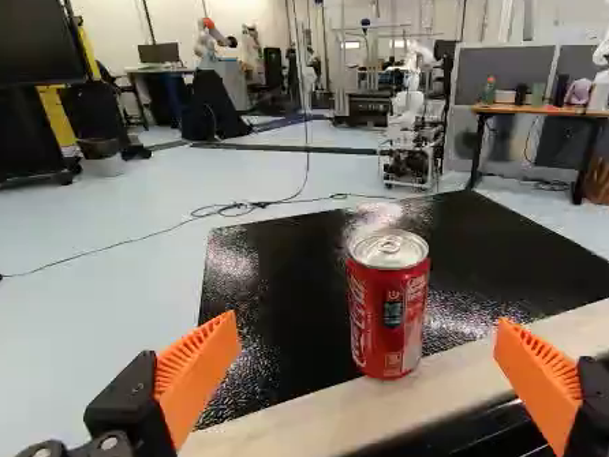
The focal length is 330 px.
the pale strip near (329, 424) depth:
0.7 ft.
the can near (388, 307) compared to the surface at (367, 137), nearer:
The can near (388, 307).
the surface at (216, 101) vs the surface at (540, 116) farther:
The surface at (216, 101).
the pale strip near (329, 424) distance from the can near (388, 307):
0.3 ft.
